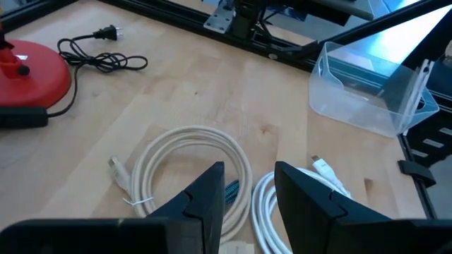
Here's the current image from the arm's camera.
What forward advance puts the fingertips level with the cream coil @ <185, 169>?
around 16.1 cm
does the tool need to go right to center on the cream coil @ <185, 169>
no
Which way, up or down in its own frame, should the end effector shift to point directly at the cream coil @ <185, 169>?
down
